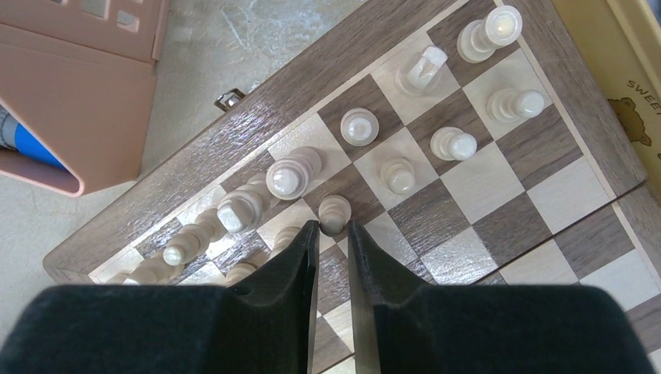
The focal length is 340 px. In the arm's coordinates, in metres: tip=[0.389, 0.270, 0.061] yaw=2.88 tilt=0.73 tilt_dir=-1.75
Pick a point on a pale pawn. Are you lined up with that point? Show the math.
Pale pawn: at (453, 144)
Where the gripper would land if lowered straight down: (334, 223)
Gap right in the image ≈ 0.048 m
Gap up in the image ≈ 0.037 m
Image right, in the arm's axes = (cos(yaw), sin(yaw)) = (cos(2.88), sin(2.88)) = (-0.966, 0.259)
Image up, in the arm's axes = (-sin(yaw), cos(yaw)) = (-0.259, -0.966)
Move = gap right · image right + gap up · image up = 0.048 · (-0.966, 0.259) + 0.037 · (-0.259, -0.966) = (-0.056, -0.023) m
Goal = tip + move = (0.389, 0.270) + (-0.056, -0.023) = (0.333, 0.247) m
Length of the move = √((-0.056)² + (-0.023)²) = 0.061 m
Lined up (within 0.02 m)? 0.061 ≥ 0.02, so no
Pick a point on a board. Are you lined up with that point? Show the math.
Board: at (480, 229)
Where the gripper would land if lowered straight down: (334, 223)
Gap right in the image ≈ 0.071 m
Gap up in the image ≈ -0.007 m
Image right, in the arm's axes = (cos(yaw), sin(yaw)) = (cos(2.88), sin(2.88)) = (-0.966, 0.259)
Image up, in the arm's axes = (-sin(yaw), cos(yaw)) = (-0.259, -0.966)
Move = gap right · image right + gap up · image up = 0.071 · (-0.966, 0.259) + (-0.007) · (-0.259, -0.966) = (-0.067, 0.025) m
Goal = tip + move = (0.389, 0.270) + (-0.067, 0.025) = (0.322, 0.295) m
Length of the move = √((-0.067)² + 0.025²) = 0.072 m
Lined up (within 0.02 m)? 0.072 ≥ 0.02, so no
